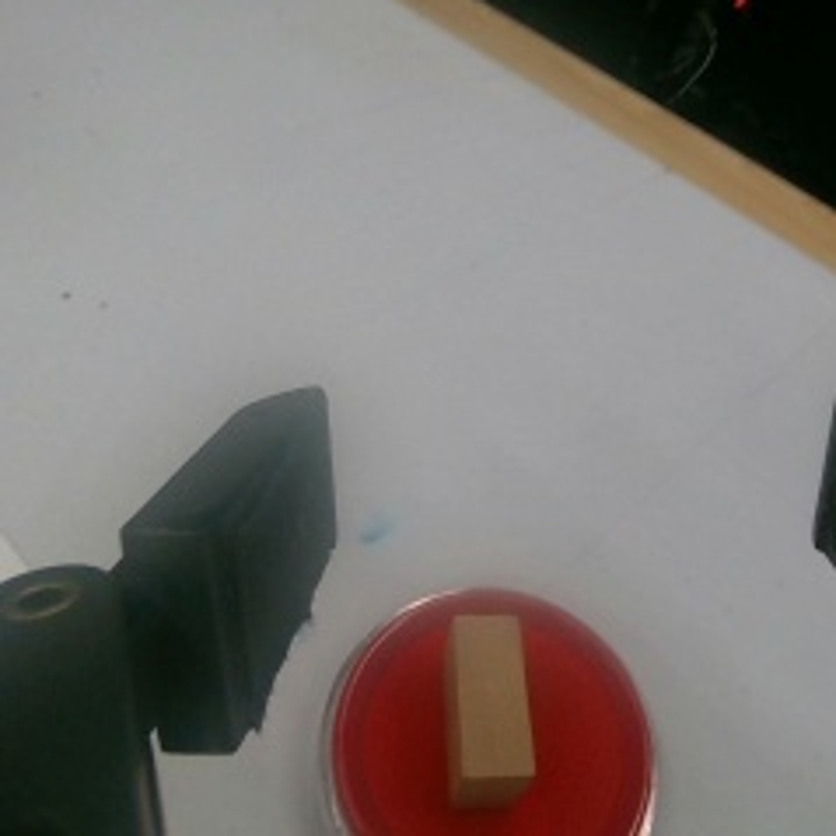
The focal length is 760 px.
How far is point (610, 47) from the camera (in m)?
1.773
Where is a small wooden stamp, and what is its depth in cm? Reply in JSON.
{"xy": [487, 711], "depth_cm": 15.7}
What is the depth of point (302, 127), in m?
0.362
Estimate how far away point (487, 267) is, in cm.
32.0
